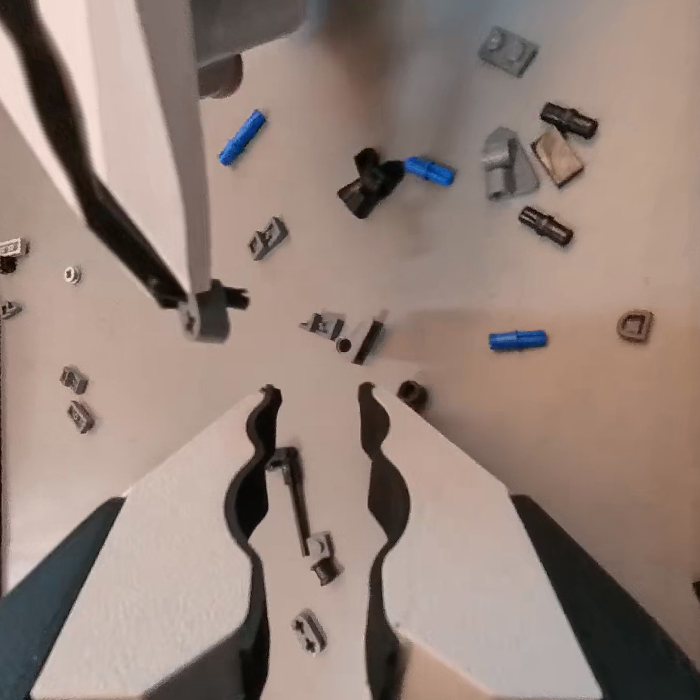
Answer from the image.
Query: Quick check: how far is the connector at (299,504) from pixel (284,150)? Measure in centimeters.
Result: 13.5 centimeters
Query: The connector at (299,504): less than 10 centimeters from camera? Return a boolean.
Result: false
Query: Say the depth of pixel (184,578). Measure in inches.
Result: 2.8 inches
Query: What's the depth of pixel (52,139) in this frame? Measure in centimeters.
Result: 11.0 centimeters
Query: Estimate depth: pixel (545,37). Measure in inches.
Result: 7.0 inches
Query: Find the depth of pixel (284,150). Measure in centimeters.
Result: 21.9 centimeters
